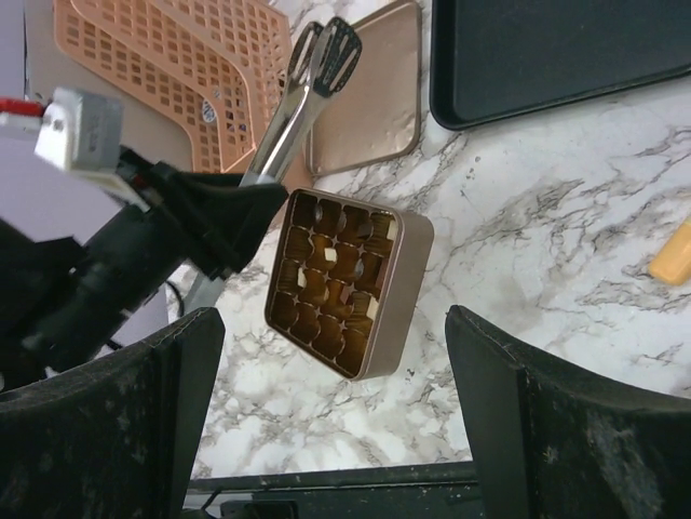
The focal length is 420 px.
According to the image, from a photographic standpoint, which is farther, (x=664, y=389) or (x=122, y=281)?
(x=664, y=389)

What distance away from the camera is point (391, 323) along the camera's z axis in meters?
0.436

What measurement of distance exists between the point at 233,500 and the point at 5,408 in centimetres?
72.6

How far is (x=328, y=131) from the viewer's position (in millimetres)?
571

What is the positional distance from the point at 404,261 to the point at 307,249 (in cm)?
15.0

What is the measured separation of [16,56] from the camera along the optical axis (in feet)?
2.241

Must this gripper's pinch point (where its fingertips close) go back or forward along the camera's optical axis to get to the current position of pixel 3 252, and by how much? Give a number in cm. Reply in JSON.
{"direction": "forward", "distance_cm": 7.8}

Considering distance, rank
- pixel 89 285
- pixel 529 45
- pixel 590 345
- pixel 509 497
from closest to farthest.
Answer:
pixel 509 497
pixel 89 285
pixel 590 345
pixel 529 45

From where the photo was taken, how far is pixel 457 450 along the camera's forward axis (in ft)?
1.356

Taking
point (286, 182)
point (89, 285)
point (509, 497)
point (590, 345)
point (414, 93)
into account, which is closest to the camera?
point (509, 497)

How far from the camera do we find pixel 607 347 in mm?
329

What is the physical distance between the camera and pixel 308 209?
52.4 centimetres

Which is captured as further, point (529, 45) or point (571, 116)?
point (529, 45)

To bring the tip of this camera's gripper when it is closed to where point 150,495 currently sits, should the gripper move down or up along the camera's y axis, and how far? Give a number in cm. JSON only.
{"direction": "down", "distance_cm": 3.4}

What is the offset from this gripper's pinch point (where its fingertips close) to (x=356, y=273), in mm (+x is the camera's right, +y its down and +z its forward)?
(14, -8, 317)

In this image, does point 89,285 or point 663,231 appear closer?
point 89,285

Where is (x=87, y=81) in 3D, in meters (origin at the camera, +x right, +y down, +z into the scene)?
(-0.356, -0.246, 0.570)

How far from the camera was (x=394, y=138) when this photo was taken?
0.488 meters

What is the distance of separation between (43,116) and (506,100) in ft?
1.202

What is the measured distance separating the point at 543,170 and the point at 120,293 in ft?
1.153

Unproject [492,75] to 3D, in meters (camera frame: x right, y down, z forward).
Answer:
(0.140, -0.182, 0.409)

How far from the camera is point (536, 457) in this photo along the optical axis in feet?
0.256

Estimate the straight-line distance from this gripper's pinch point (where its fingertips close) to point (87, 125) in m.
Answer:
0.183

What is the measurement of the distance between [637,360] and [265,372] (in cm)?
48.5

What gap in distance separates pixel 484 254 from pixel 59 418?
0.384 metres

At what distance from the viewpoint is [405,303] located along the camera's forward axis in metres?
0.443

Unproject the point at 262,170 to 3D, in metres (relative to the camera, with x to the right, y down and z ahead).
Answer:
(-0.073, -0.078, 0.357)
